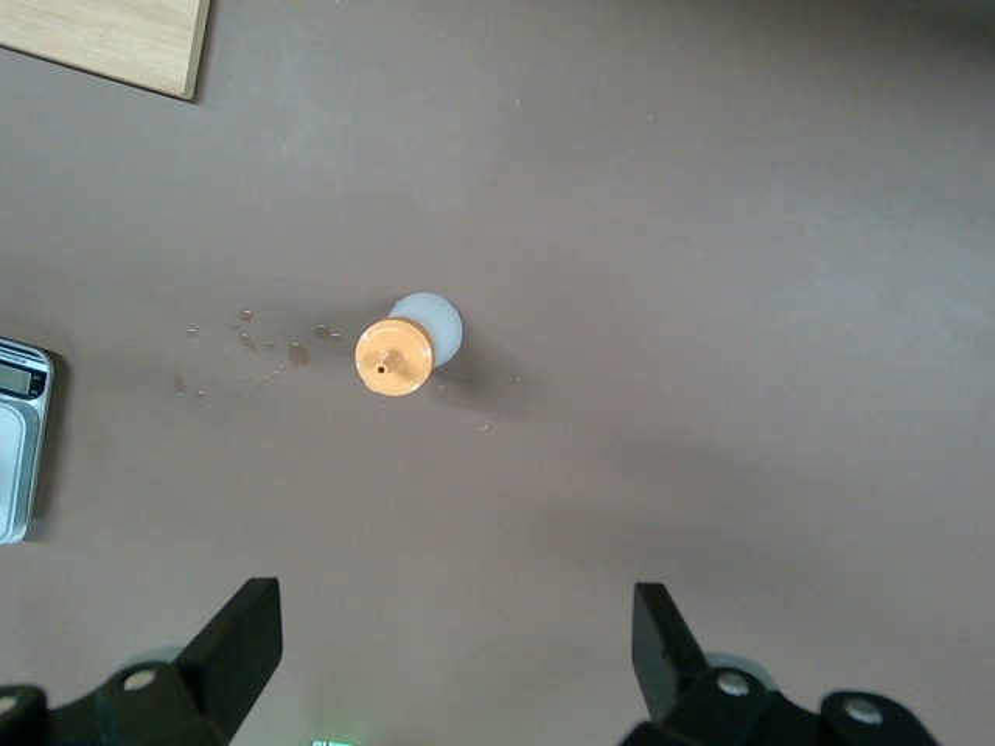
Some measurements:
- Up/down (gripper camera) from the gripper axis to the sauce bottle at 409,350: up
- hand lateral shift for the sauce bottle at 409,350 (m): 0.049 to the left
- the sauce bottle at 409,350 offset from fingertips along pointing direction (m): 0.253
